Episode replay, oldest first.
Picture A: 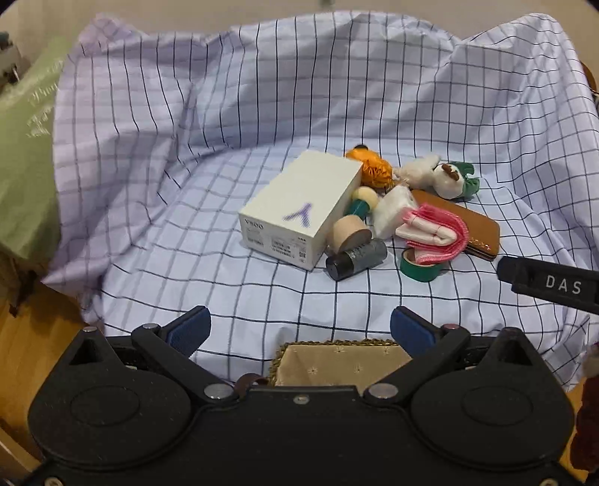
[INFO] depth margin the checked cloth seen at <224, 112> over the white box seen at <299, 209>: 0.15m
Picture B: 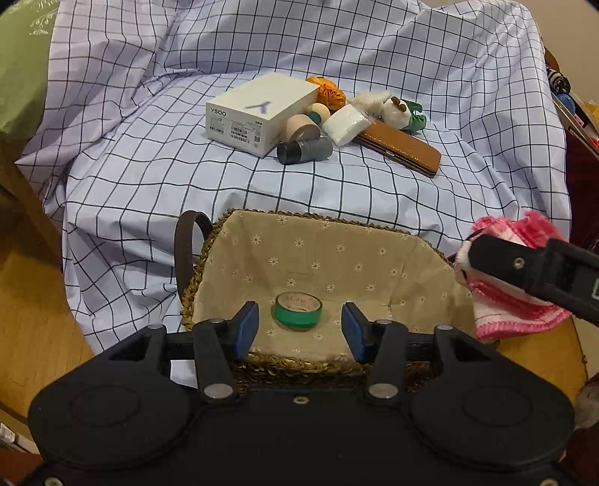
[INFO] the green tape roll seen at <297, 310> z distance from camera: 0.27m
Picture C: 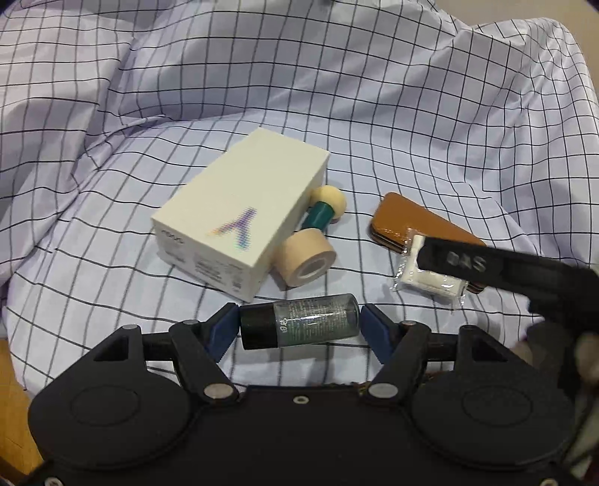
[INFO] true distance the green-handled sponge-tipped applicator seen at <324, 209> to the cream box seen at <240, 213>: 0.10m
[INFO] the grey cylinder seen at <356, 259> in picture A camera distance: 0.29m
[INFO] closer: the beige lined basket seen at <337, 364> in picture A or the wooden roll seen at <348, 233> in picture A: the beige lined basket
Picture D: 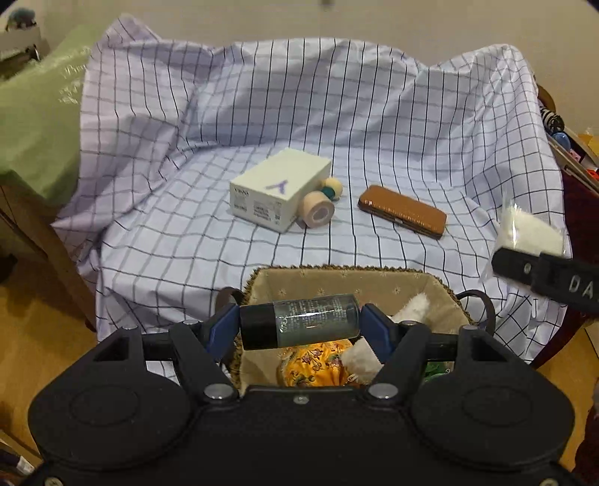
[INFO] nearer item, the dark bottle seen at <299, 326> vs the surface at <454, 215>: the dark bottle seen at <299, 326>
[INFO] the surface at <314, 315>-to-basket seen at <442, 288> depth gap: 0.17m
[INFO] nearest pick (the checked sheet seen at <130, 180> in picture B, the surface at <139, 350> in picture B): the surface at <139, 350> in picture B
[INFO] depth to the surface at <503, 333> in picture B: 0.12m
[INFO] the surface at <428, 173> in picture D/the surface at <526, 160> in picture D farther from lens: the surface at <428, 173> in picture D
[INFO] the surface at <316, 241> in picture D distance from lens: 0.37m
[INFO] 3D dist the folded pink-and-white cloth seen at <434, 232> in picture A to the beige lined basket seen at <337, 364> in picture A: 0.17m
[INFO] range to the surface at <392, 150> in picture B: 0.38m
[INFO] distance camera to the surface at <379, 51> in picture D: 0.51m
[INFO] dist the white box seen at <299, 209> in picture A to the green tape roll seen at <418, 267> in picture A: 0.15m
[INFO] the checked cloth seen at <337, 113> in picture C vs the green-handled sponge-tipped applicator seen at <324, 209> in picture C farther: the checked cloth
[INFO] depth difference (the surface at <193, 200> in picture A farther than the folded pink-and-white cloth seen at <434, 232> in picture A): 0.12m
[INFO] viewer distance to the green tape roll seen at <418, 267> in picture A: 0.28m
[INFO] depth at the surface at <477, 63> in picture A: 0.36m
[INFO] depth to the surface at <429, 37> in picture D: 0.49m
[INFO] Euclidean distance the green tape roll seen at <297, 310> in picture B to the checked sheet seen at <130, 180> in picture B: 0.25m
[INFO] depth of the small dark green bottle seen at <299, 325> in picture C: 0.14m
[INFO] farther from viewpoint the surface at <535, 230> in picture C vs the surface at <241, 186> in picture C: the surface at <535, 230> in picture C
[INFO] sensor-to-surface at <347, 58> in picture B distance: 0.49m
